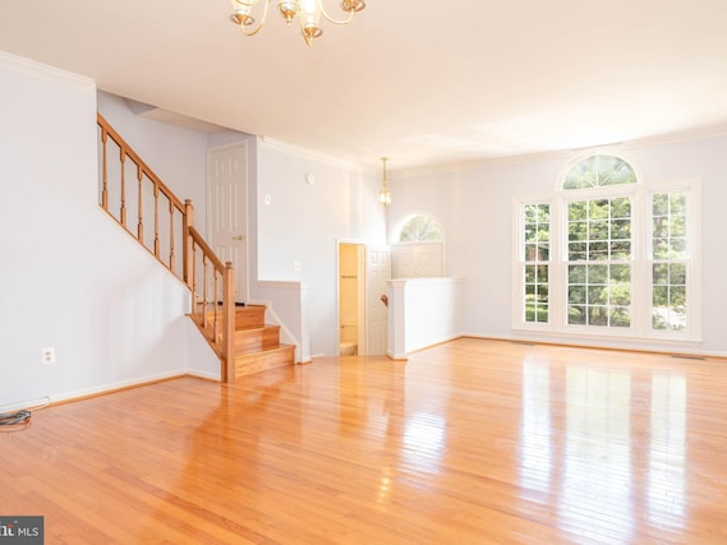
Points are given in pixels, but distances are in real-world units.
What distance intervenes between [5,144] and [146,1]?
184 cm

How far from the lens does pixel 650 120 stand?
555cm

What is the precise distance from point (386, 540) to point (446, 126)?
4.79m

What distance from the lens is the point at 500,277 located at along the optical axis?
293 inches

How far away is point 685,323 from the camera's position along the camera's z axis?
20.3 ft

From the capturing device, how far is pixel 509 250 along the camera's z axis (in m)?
7.38

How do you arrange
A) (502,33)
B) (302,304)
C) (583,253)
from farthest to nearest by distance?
(583,253) > (302,304) > (502,33)

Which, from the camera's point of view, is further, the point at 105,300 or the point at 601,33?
the point at 105,300

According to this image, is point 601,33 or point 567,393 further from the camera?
point 567,393

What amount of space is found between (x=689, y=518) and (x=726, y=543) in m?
0.19

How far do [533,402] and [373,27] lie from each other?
3258 millimetres

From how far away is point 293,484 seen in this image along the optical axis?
2.57 metres

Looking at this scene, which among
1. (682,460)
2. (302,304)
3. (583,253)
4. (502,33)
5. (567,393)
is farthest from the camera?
(583,253)

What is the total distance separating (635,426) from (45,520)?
12.1 ft

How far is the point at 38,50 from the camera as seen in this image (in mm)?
3740

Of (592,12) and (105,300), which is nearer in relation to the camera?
(592,12)

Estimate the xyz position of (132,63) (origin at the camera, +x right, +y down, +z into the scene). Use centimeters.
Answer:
(-191, -173, 394)

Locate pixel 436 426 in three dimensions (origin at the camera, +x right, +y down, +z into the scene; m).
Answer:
(0.53, 1.13, 3.51)

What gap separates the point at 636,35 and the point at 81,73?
4.52 m

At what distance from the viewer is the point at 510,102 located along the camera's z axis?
4.91 m

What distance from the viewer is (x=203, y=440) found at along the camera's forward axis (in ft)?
10.6

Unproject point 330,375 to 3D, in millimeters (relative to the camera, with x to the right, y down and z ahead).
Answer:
(-360, 1125, 5200)

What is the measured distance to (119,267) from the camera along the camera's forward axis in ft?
15.1
